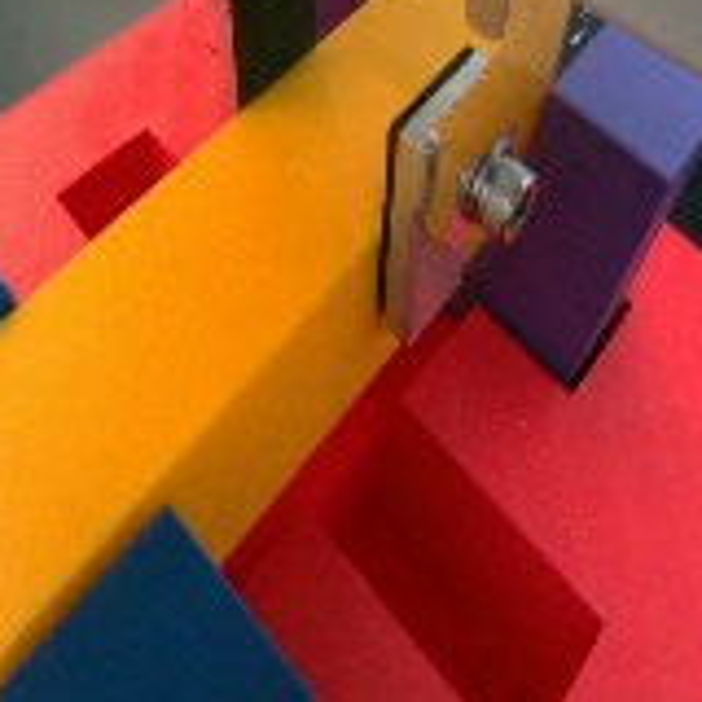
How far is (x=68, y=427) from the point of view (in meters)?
0.100

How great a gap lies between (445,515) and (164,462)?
4.05 inches

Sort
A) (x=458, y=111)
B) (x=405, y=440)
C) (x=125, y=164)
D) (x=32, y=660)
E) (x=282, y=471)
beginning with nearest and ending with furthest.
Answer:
(x=32, y=660) → (x=458, y=111) → (x=282, y=471) → (x=405, y=440) → (x=125, y=164)

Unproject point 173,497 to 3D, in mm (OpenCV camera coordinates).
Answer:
(-27, 17, 103)

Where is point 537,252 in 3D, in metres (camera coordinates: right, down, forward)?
(0.045, -0.018, 0.171)

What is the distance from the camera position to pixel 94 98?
212mm

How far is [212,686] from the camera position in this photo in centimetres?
8.7

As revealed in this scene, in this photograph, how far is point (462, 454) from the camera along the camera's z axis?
0.172 metres

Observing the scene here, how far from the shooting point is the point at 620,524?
168mm

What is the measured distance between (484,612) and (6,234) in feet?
0.507

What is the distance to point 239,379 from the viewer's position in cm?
10.8

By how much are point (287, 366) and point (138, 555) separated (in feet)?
0.117

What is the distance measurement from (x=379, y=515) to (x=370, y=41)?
0.349 ft

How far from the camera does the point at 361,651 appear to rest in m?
0.147

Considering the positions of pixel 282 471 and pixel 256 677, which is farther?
pixel 282 471

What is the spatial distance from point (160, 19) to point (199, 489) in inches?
6.53

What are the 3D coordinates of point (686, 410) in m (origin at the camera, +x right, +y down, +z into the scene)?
(0.088, 0.012, 0.185)

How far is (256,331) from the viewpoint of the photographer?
11.2 centimetres

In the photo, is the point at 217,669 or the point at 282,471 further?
the point at 282,471

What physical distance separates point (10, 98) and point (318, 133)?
0.207 metres

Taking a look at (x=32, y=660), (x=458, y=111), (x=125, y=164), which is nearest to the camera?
(x=32, y=660)

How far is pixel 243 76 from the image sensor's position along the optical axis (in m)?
0.136

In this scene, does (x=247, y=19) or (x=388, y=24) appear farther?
(x=388, y=24)
